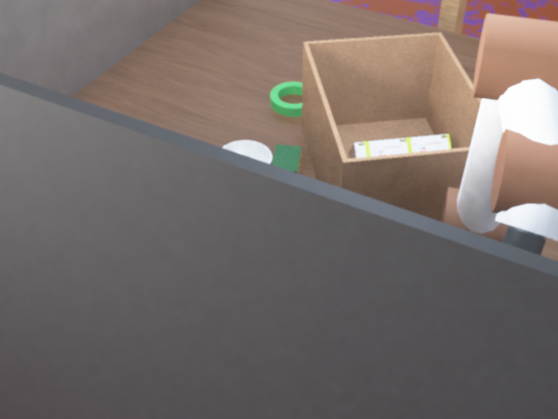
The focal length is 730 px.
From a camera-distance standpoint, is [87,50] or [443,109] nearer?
[443,109]

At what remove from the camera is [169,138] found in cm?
80.8

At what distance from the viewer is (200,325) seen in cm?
101.0

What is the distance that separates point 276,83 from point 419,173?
0.637 meters

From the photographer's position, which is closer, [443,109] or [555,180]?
[555,180]

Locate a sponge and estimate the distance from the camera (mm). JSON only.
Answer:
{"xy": [288, 156], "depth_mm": 1544}

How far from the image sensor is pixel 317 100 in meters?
1.414

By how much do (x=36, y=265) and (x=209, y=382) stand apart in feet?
1.036

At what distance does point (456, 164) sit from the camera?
1263 mm

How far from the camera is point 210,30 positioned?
1.984m

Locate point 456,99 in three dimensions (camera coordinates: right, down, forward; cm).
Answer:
(36.2, -22.4, 146.9)

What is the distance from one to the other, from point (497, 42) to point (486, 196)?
300 mm

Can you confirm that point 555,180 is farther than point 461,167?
No

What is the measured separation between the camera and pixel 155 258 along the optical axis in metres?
0.960

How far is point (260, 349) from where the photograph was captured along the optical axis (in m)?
0.975

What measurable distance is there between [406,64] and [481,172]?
0.587 m

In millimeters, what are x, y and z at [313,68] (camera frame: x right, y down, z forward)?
(68, -279, 1438)

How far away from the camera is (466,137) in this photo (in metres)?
1.436
